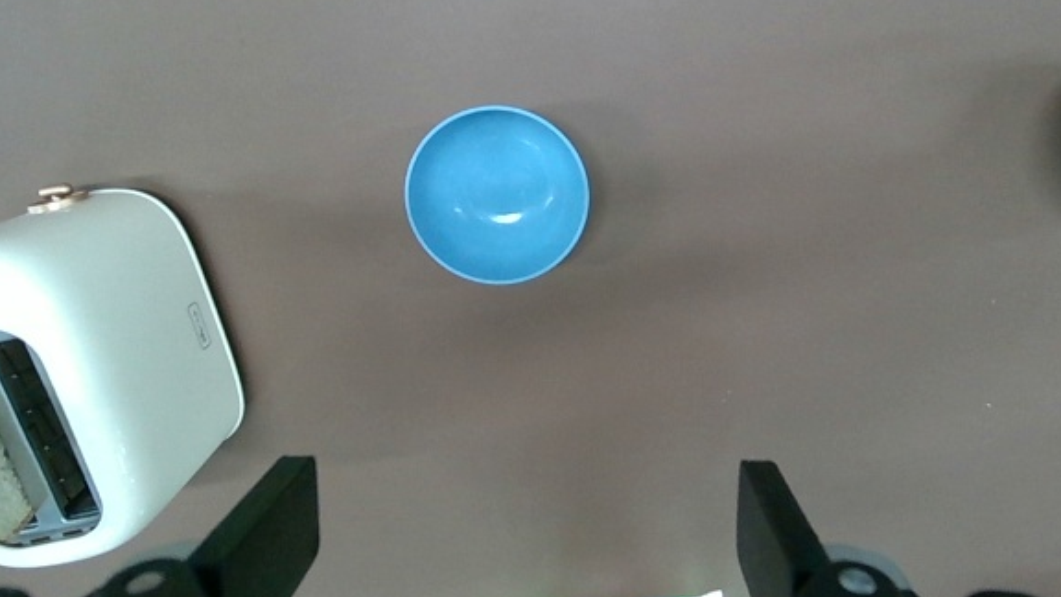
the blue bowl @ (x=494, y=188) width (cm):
13.5
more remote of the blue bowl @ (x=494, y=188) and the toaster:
blue bowl
